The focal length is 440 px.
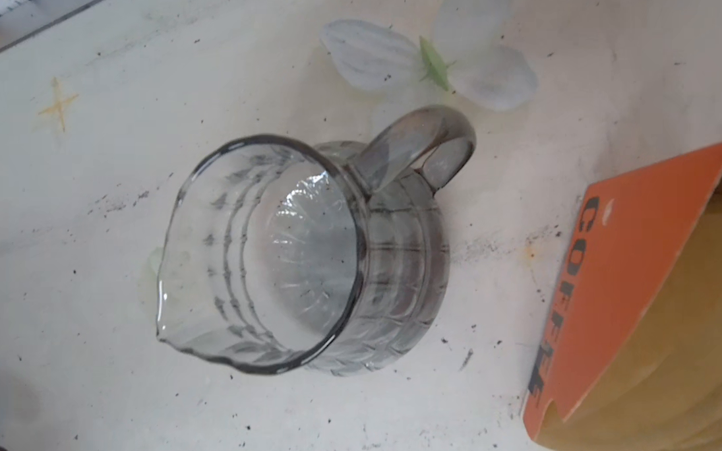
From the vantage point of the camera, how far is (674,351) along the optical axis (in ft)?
0.404

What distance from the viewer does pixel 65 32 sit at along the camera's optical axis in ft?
1.060

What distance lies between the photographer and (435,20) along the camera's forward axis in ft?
0.791

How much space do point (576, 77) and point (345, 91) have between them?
0.121 metres

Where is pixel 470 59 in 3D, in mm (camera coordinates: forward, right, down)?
(233, 58, -80)

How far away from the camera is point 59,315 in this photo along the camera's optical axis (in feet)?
1.014

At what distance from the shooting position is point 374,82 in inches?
9.83

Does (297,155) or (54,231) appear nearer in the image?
(297,155)

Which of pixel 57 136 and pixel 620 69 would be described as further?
pixel 57 136

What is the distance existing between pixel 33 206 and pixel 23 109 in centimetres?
6.4

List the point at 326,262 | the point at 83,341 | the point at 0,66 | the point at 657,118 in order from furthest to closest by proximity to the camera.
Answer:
the point at 0,66 > the point at 83,341 > the point at 326,262 > the point at 657,118

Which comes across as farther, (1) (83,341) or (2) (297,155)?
(1) (83,341)

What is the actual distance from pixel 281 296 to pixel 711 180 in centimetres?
21.0

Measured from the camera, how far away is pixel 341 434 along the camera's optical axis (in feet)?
0.782

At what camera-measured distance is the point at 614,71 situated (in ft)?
0.687

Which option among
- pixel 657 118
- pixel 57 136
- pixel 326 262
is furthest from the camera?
pixel 57 136

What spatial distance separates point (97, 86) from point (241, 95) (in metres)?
0.107

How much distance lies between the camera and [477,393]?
21.7 centimetres

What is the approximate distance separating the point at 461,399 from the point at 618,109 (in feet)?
0.507

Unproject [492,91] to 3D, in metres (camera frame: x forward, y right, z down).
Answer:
(0.228, 0.069, -0.063)

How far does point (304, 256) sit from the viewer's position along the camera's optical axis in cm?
25.5

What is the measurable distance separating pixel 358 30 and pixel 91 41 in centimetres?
18.5

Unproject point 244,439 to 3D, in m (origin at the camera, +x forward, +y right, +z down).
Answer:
(0.257, -0.067, 0.117)
